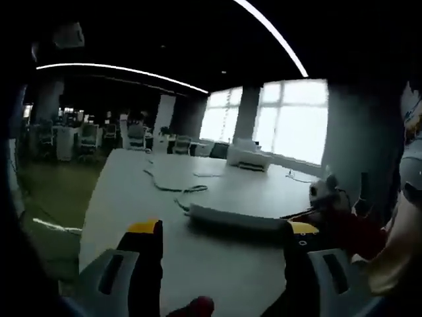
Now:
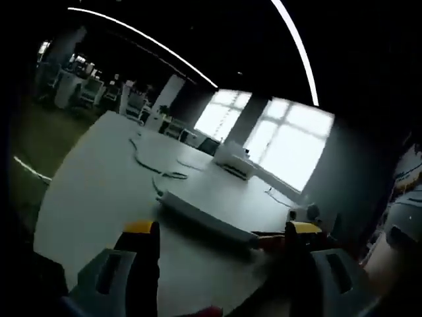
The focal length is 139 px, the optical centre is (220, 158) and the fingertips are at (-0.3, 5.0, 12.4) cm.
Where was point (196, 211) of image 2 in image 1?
[224, 214]
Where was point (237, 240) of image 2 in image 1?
[268, 229]
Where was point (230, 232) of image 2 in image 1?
[260, 224]
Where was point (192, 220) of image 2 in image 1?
[221, 223]
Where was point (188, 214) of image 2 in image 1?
[217, 219]
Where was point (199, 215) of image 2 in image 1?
[227, 217]
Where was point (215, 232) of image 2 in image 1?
[246, 228]
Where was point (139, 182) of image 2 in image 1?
[164, 205]
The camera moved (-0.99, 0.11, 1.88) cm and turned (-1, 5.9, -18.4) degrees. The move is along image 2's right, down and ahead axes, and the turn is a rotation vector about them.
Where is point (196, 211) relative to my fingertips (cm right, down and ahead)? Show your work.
Match in image 1: (224, 214)
Lens distortion: small
Corrected for the turn = (224, 214) rotated by (1, -5.9, 18.4) degrees = (192, 208)
Shift in x = 192 - 196 = -4 px, too small to triangulate
Depth by eye ~ 24.5 cm
Right of the camera ~ -4.4 cm
Down from the camera ~ 9.8 cm
From the fingertips = (right, down, depth) - fingertips = (-4.4, 9.8, 24.5) - (-0.3, 5.0, 12.4) = (-4.1, 4.8, 12.1) cm
Between the fingers? no
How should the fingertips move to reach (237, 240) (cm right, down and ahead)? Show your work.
Match in image 1: (268, 229)
Lens distortion: too large to triangulate
Depth by eye ~ 24.3 cm
Right of the camera ~ 3.5 cm
Down from the camera ~ 16.4 cm
From the fingertips = (right, down, depth) - fingertips = (3.5, 16.4, 24.3) - (-0.3, 5.0, 12.4) = (3.8, 11.4, 11.9) cm
Between the fingers? no
